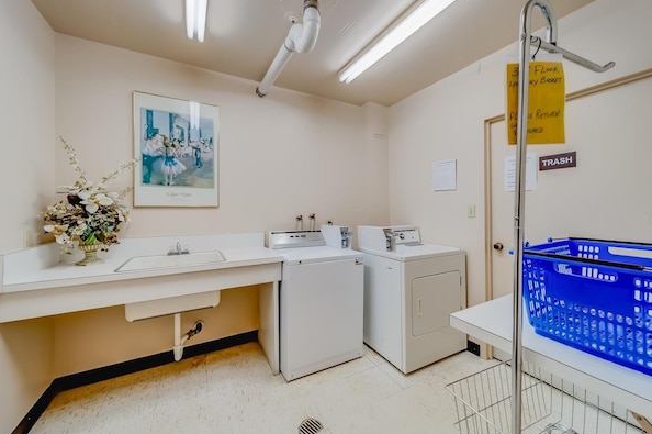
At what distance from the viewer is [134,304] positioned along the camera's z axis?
1.81 m

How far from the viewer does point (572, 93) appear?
1.71 m

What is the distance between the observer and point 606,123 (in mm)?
1605

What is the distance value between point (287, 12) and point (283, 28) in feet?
0.51

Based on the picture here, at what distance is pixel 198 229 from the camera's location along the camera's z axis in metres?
2.44

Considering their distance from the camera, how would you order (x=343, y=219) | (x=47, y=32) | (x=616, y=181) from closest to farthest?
(x=616, y=181) < (x=47, y=32) < (x=343, y=219)

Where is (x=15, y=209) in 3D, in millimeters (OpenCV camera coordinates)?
(-1755, -43, 1586)

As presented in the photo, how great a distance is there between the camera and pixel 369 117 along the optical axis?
320cm

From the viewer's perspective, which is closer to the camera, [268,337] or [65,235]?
[65,235]

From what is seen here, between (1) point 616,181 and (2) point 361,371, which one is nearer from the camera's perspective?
(1) point 616,181

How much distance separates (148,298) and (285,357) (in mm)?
1043

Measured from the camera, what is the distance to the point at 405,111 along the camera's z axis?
9.99ft

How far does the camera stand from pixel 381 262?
7.65 feet

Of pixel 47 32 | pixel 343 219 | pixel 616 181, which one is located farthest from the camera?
pixel 343 219

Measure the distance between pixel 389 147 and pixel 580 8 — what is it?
6.28 feet

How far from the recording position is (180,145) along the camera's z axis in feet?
7.78

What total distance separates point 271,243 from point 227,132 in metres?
1.13

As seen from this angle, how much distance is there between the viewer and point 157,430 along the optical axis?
1.65 metres

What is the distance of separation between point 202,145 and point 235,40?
0.90m

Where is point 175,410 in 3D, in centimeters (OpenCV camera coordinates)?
(-100, 128, 181)

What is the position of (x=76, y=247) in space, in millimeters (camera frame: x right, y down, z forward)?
(-1781, 221, 1981)

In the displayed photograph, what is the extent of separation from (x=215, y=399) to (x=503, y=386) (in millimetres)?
2047

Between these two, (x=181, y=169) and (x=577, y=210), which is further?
(x=181, y=169)
